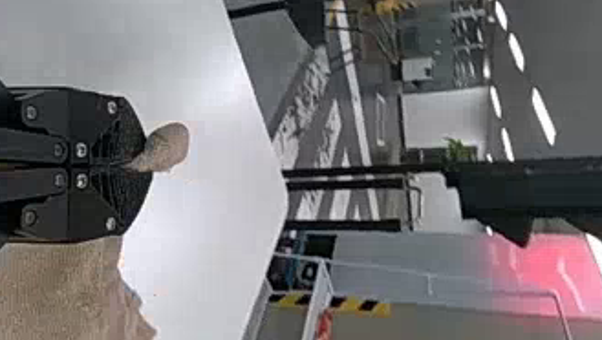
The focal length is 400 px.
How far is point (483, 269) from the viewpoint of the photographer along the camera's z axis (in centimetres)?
226.6

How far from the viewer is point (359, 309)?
2288mm

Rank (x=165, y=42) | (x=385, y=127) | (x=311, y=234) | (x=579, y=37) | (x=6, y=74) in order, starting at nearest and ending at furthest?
(x=6, y=74)
(x=165, y=42)
(x=311, y=234)
(x=579, y=37)
(x=385, y=127)

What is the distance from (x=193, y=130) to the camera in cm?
44.6

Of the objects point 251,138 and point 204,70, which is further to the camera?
point 251,138

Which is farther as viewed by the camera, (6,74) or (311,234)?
(311,234)

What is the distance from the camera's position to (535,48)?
530.0 cm

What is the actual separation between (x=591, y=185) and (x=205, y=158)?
73.90 inches

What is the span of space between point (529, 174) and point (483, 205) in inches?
10.34

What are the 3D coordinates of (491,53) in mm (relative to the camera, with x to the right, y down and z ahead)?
(3495, -2146, 7400)

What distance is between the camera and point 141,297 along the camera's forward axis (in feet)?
1.177

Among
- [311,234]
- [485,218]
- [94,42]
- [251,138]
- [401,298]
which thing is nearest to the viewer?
[94,42]

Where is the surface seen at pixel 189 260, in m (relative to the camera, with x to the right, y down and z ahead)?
(-0.123, 0.099, 0.431)

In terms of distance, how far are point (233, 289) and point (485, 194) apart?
161.0 centimetres

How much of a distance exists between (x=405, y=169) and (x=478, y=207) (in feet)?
1.209

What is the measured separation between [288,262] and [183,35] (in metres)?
2.414

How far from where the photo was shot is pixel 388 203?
7118 millimetres

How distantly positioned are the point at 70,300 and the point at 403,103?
833.3cm

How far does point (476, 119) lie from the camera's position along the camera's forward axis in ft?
25.963

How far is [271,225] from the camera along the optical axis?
653 millimetres

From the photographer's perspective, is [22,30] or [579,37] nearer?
[22,30]

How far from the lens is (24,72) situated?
0.259 meters

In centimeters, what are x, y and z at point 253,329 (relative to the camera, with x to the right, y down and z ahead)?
(-26.8, 89.2, 221.6)
